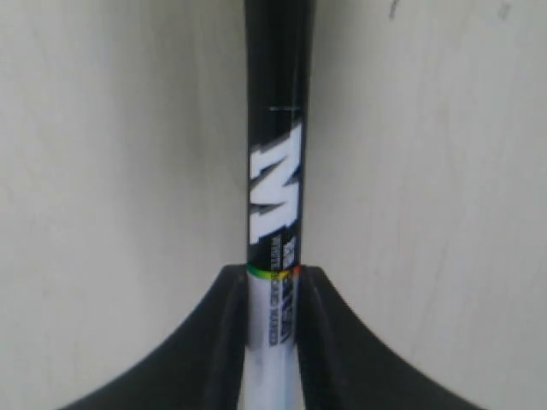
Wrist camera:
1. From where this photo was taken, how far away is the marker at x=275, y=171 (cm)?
9.3 cm
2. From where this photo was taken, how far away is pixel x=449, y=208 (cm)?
14.2 cm
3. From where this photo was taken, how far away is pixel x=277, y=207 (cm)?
9.6 cm
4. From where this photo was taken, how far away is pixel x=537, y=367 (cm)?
16.8 cm
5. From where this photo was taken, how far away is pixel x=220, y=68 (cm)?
12.2 cm
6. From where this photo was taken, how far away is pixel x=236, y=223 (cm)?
13.7 cm
